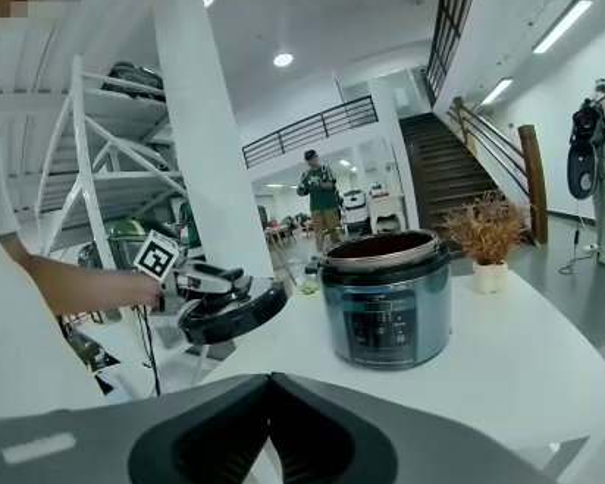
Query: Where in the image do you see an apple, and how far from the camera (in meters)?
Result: not in this picture
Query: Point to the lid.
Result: (234, 311)
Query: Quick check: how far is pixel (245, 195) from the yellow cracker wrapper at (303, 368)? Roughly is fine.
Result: not visible
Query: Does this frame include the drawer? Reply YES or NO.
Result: NO
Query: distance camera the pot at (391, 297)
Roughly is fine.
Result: 0.30 meters
